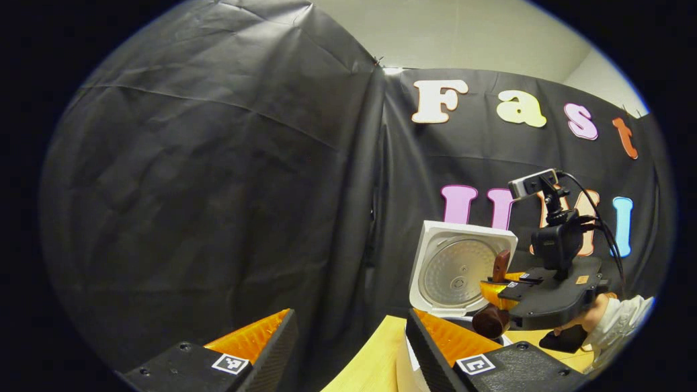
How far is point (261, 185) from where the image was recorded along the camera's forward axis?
40.6cm

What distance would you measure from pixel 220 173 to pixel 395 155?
0.733 meters

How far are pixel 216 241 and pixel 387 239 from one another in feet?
2.133

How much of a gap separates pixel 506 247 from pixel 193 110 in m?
0.679

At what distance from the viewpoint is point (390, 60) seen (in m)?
0.993

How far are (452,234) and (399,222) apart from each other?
1.452ft

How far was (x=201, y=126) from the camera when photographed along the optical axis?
27.6 cm

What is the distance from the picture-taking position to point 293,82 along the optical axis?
444 millimetres

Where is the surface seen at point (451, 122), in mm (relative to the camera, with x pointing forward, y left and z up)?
(841, -456, 391)

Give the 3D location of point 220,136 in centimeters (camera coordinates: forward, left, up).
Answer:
(30.9, 21.7, 12.2)

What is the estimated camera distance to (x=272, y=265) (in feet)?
1.448

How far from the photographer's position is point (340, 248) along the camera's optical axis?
72.9 cm

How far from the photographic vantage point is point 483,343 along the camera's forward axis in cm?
7.0

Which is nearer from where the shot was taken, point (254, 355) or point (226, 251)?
point (254, 355)

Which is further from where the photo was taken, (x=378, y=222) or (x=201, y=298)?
(x=378, y=222)

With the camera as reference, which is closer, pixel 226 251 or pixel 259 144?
pixel 226 251

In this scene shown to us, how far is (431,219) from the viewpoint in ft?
2.762

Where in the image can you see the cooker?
[413, 385]
